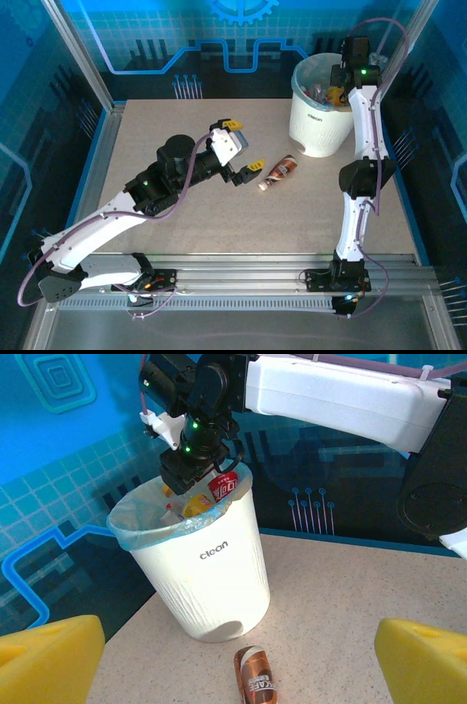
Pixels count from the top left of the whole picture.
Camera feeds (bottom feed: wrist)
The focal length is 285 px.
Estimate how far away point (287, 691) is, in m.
0.463
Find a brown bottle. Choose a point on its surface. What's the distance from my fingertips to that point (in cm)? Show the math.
Where the fingertips would meet: pixel (237, 632), depth ≈ 9.3 cm
Brown bottle: pixel (254, 680), depth ≈ 43.3 cm
Forward = object depth − fingertip depth = 43.3 − 9.3 = 34.0 cm
Right of the fingertips ≈ 3.2 cm
Down from the fingertips ≈ 20.0 cm
Total distance = √(forward² + right² + down²) = √(34.0² + 3.2² + 20.0²) = 39.6 cm
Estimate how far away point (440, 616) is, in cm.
49.6
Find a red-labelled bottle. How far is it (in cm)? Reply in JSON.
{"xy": [223, 487], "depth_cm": 52.7}
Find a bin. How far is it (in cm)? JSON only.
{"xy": [191, 589], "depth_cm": 48.2}
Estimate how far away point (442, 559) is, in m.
0.600
